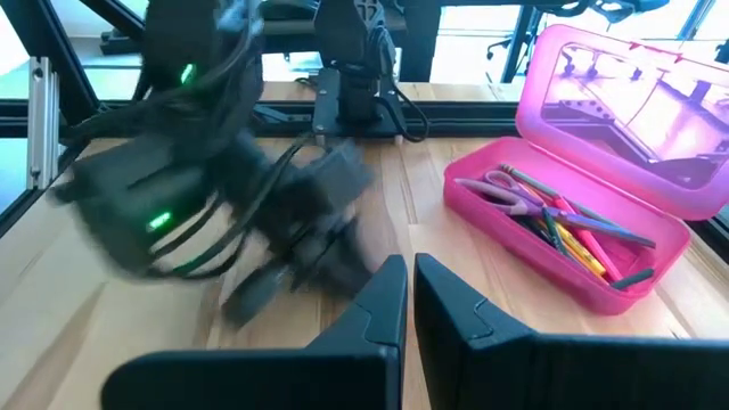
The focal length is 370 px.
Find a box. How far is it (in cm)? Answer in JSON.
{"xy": [623, 112], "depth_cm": 36.5}
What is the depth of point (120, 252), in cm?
22.4
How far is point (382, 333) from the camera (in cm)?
6.1
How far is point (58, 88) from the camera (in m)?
0.43
